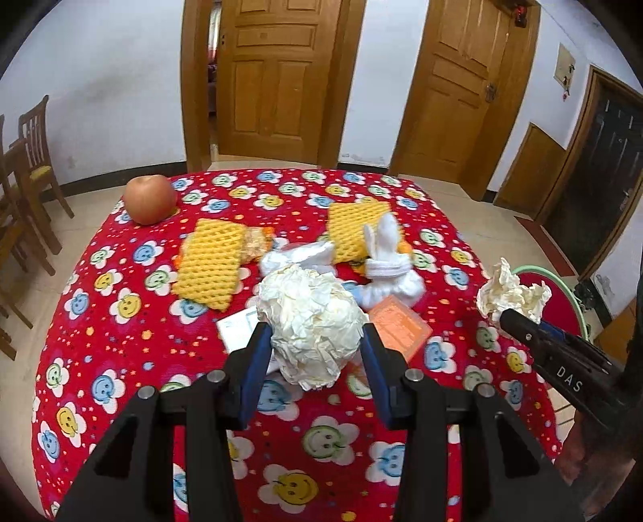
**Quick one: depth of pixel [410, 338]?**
Pixel [410, 338] sits about 0.16 m away.

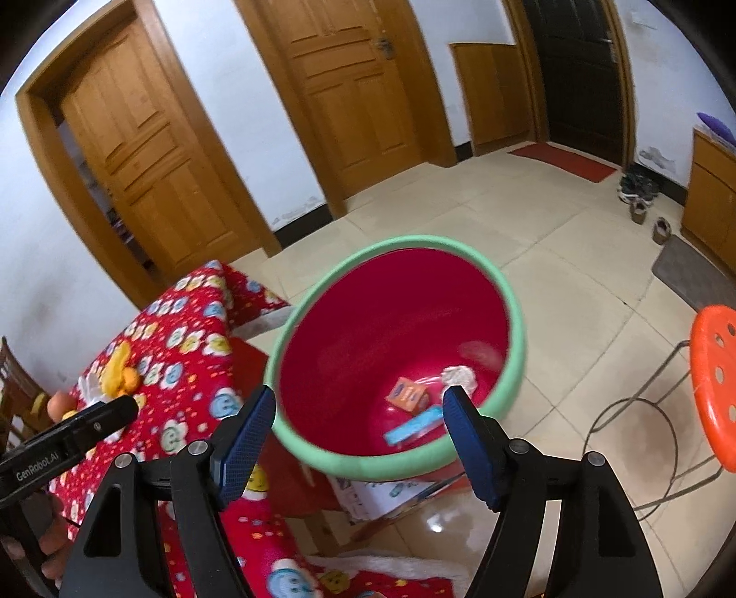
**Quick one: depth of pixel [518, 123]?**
Pixel [518, 123] sits about 1.65 m away.

